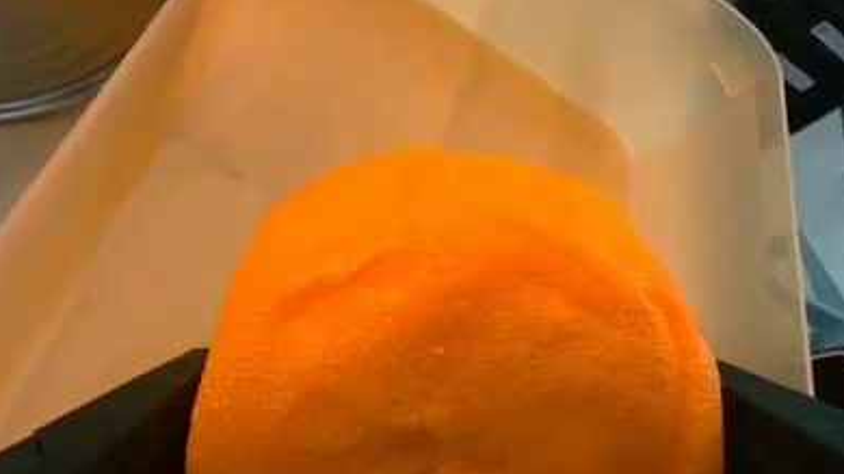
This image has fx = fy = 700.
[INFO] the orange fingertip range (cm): 3.3
